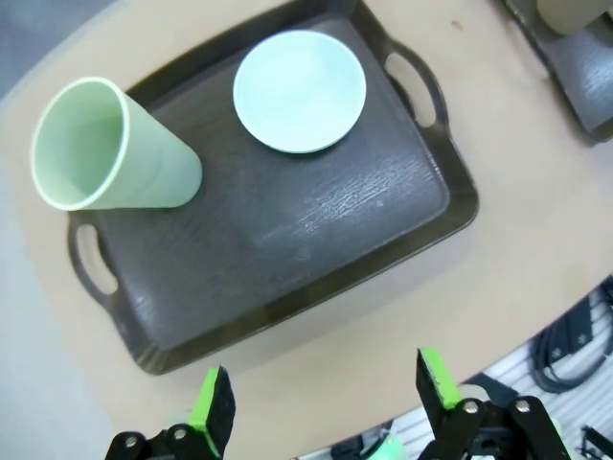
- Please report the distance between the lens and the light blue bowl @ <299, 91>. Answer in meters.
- Around 0.270 m.
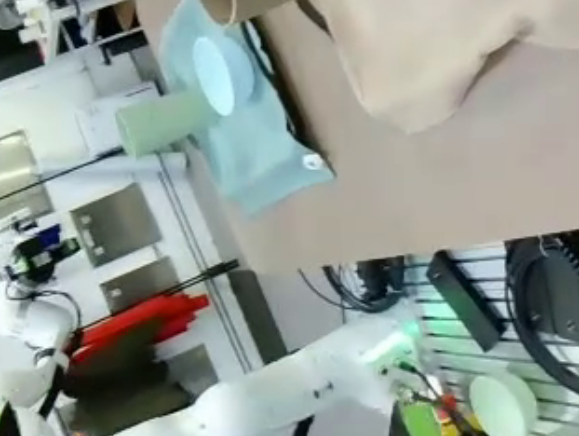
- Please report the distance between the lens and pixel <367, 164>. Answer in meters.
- Around 0.769 m.
